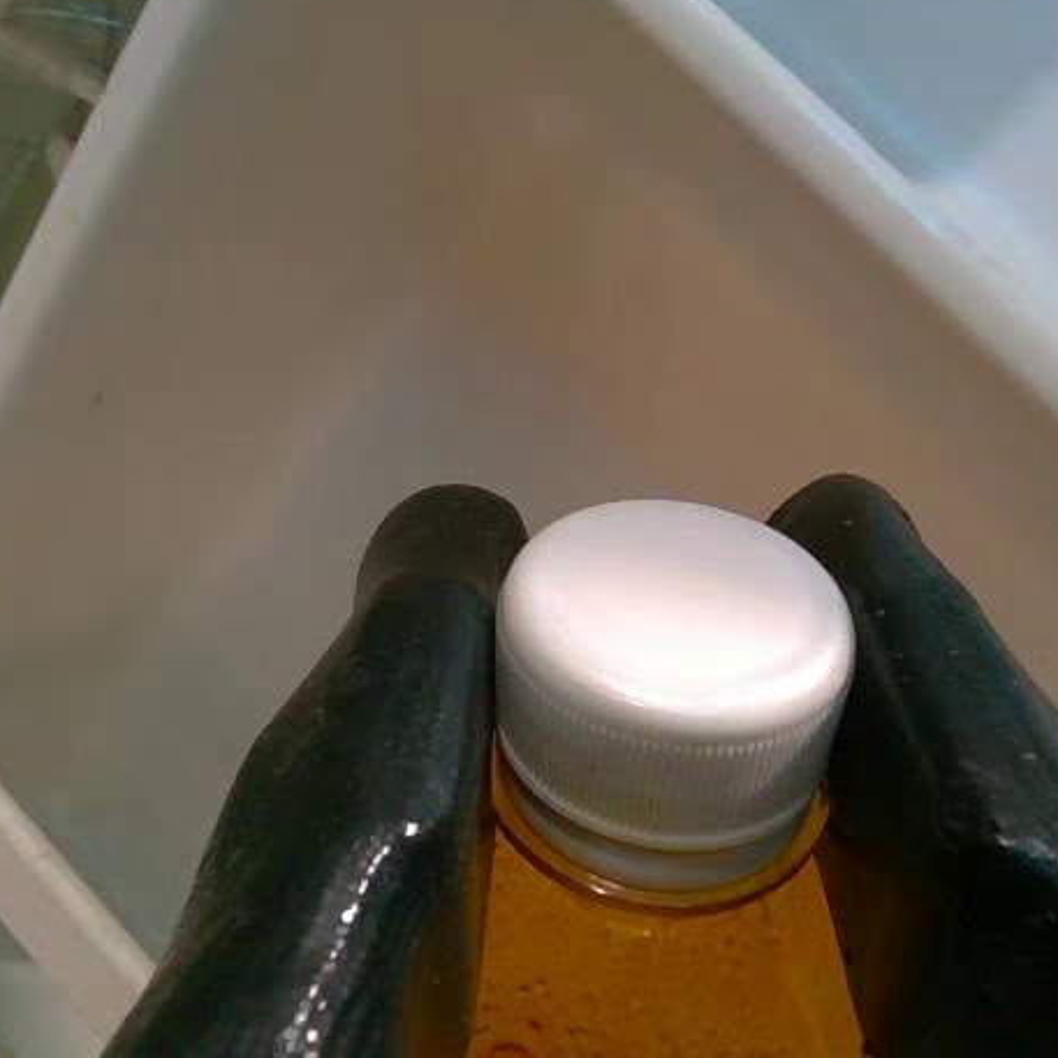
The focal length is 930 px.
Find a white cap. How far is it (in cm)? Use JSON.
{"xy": [674, 656], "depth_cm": 6.5}
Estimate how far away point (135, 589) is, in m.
0.230
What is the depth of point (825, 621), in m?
0.070
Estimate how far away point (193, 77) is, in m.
0.131
